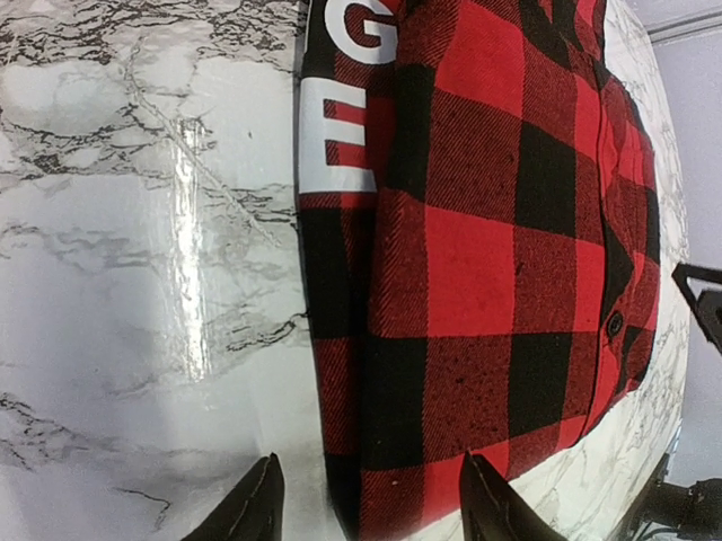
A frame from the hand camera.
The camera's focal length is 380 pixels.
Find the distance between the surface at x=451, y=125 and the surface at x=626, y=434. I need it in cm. 34.5 centimetres or so.
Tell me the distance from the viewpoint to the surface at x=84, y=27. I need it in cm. Its depth is about 7.1 centimetres.
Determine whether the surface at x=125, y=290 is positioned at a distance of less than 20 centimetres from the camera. Yes.
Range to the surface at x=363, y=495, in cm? Somewhere near 10.2 centimetres.
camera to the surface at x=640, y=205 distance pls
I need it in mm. Roughly 169 millimetres.
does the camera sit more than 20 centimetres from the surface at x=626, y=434 Yes.
